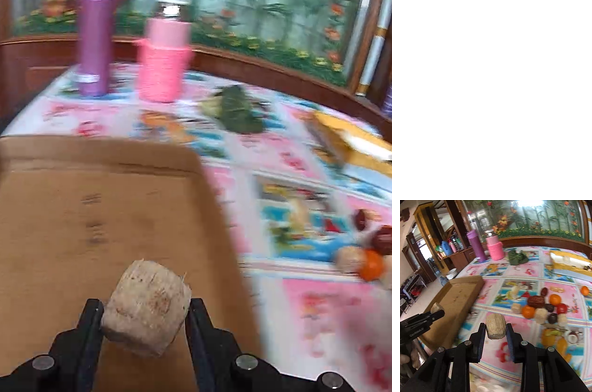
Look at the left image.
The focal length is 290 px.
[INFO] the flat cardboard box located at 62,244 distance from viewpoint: 20.0cm
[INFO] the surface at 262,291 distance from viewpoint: 21.6cm
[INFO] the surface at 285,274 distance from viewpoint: 23.7cm
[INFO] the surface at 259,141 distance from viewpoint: 43.8cm
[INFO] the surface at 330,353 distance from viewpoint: 18.3cm
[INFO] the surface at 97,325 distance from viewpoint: 9.4cm
